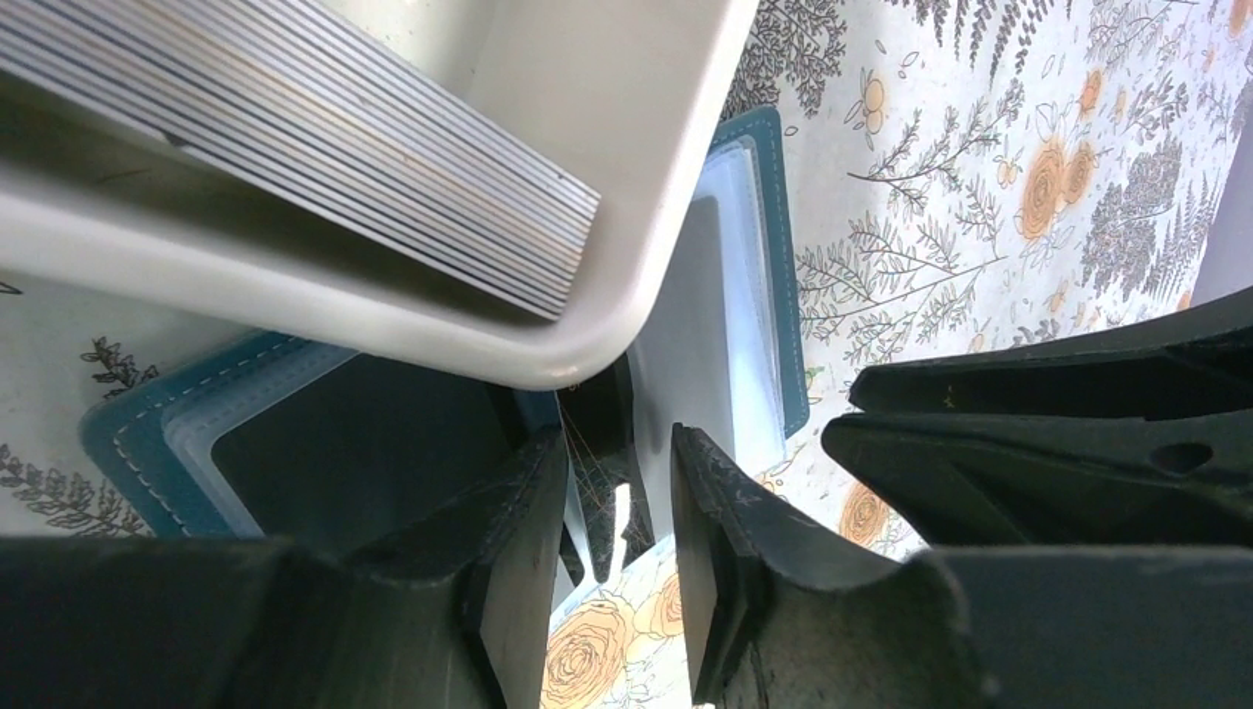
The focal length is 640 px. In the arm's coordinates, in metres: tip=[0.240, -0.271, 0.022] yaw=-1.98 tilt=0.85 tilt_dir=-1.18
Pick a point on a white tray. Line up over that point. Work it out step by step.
White tray: pixel (597, 74)
Going straight down, the gripper lands at: (617, 439)
Error right in the picture ≈ -0.027 m
Error up in the picture ≈ 0.074 m
Picture right, in the arm's axes = (cos(yaw), sin(yaw)) = (cos(-1.98), sin(-1.98)) = (-0.398, -0.917)
Picture up, in the arm's axes = (-sin(yaw), cos(yaw)) = (0.917, -0.398)
Move = error right · picture right + error up · picture up = -0.027 · (-0.398, -0.917) + 0.074 · (0.917, -0.398) = (0.079, -0.005) m
New position = tip + move = (0.240, -0.271) + (0.079, -0.005) = (0.319, -0.276) m
Length of the move = √(0.079² + (-0.005)²) = 0.079 m
Lined up already (within 0.02 m)? 0.079 ≥ 0.02, so no
